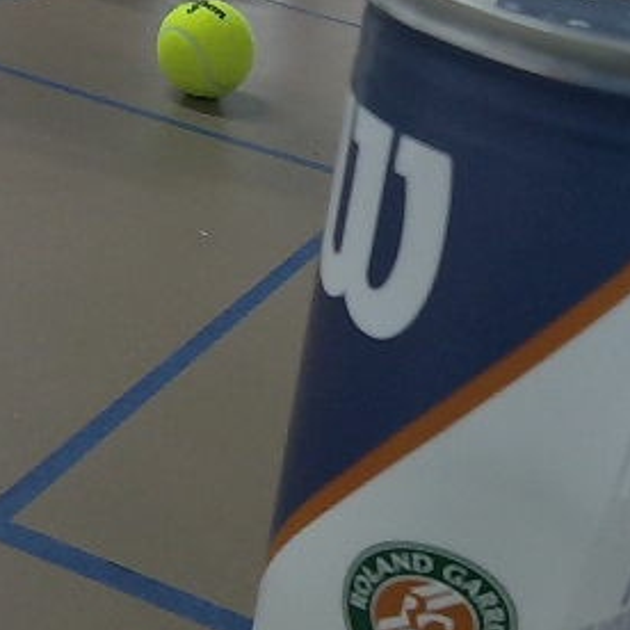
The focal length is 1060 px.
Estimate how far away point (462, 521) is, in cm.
16.0
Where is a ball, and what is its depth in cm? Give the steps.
Pixel: (204, 42)
Edges: (158, 47), (254, 47)
Apparent span = 254 - 158 = 96 px
Actual span ~ 6.5 cm
Distance = focal length * actual span / apparent span = 1060 * 6.5 / 96 = 71.8 cm
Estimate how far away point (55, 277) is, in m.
0.490
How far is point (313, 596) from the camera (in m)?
0.183
